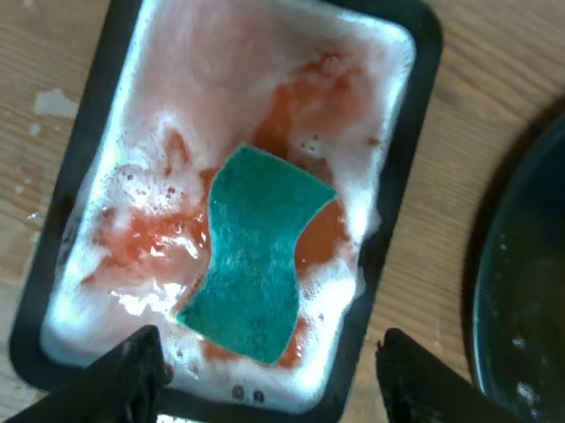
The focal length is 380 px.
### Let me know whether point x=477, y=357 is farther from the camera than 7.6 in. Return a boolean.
true

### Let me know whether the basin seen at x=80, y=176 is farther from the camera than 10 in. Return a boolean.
false

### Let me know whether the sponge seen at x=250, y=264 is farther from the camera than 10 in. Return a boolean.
false

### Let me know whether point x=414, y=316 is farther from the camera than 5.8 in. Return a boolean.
true

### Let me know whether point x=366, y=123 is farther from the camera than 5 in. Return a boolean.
true

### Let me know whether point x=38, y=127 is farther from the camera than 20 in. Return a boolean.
false

